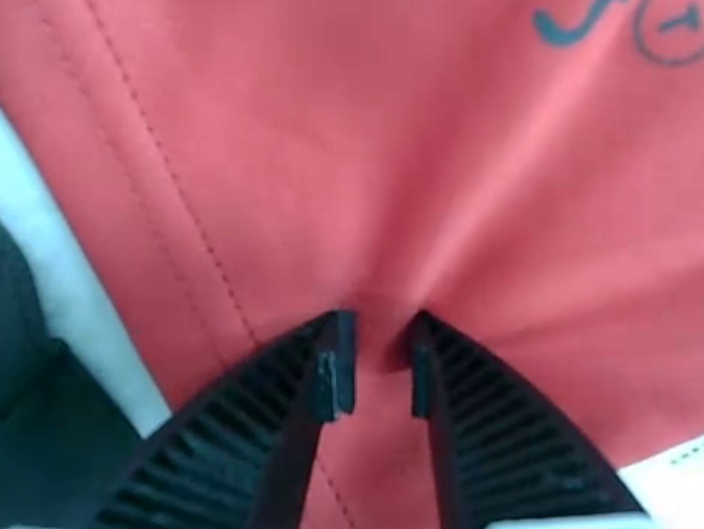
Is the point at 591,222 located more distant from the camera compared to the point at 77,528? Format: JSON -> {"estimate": true}
